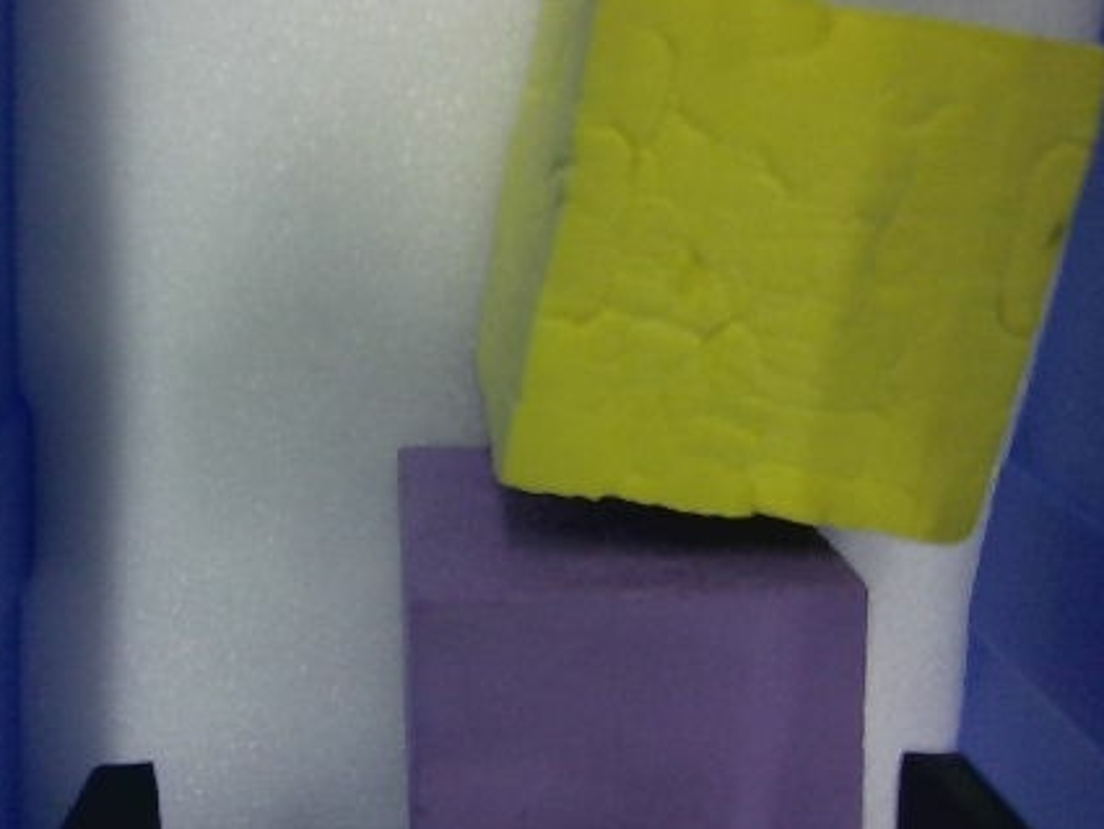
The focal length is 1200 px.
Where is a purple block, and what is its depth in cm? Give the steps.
Location: (635, 679)
Endpoints: (409, 712), (861, 712)
Size in pixels = 861 − 409 = 452 px
Real size ≈ 5.7 cm
Distance = focal length × real size / size in pixels = 1200 × 5.7 / 452 = 15.1 cm
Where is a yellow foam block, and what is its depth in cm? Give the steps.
Location: (785, 209)
Endpoints: (738, 513), (828, 6)
Size in pixels = √((828 − 738)² + (513 − 6)²) = 515 px
Real size ≈ 5.9 cm
Distance = focal length × real size / size in pixels = 1200 × 5.9 / 515 = 13.7 cm
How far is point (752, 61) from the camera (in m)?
0.13
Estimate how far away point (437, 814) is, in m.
0.16
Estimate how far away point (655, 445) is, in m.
0.14
